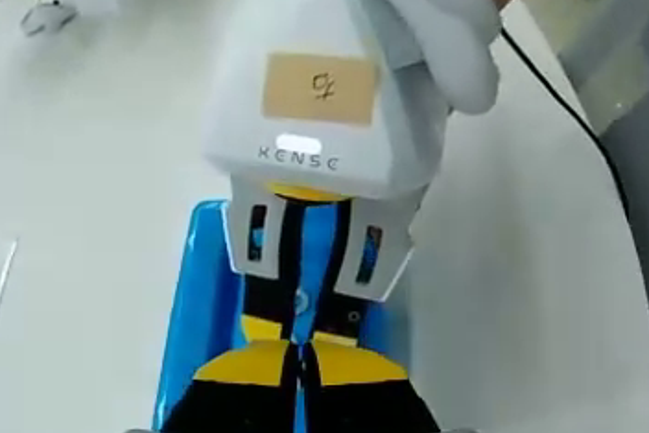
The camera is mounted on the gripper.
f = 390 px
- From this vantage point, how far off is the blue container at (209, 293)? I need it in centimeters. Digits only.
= 25.0
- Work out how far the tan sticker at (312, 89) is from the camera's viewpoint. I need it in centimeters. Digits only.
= 8.7
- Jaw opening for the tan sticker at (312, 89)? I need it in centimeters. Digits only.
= 1.5
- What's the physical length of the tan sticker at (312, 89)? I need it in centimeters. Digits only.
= 2.5
